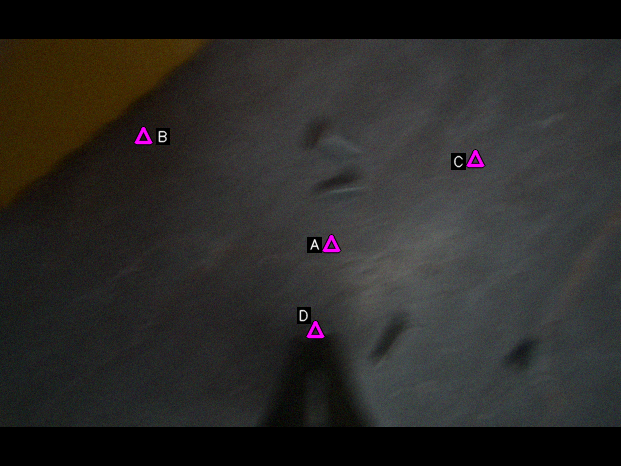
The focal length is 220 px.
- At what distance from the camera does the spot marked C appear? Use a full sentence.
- The estimated depth of the spot marked C from the camera is 9.5 centimetres.
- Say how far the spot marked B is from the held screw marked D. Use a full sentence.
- The spot marked B and the held screw marked D sit about 10.0 centimetres from each other.
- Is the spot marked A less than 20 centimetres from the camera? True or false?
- true
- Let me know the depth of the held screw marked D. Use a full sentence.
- The z-distance from the camera to the held screw marked D is 9.5 centimetres.
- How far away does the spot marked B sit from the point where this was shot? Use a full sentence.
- The estimated depth of the spot marked B from the camera is 8.2 centimetres.
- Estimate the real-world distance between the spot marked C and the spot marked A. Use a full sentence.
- Measured point to point, the spot marked C and the spot marked A are 7.3 centimetres apart.
